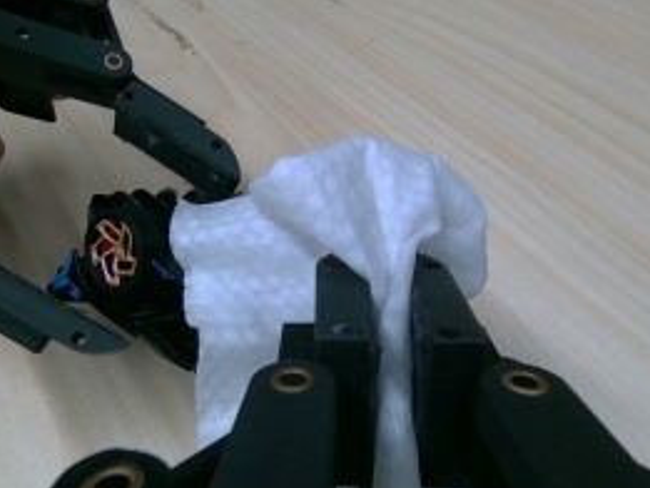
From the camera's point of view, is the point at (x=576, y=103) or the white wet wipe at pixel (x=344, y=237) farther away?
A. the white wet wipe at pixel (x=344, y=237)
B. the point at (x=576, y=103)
B. the point at (x=576, y=103)

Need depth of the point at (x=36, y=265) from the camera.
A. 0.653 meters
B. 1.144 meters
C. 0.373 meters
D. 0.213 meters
D. 0.213 meters

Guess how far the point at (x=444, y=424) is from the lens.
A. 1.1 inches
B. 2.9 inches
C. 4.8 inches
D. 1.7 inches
B. 2.9 inches

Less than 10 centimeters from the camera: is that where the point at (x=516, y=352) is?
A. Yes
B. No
B. No

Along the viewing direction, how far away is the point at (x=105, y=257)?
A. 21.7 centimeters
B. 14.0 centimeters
B. 14.0 centimeters

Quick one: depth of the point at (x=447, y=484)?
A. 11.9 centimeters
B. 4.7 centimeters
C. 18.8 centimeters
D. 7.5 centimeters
D. 7.5 centimeters

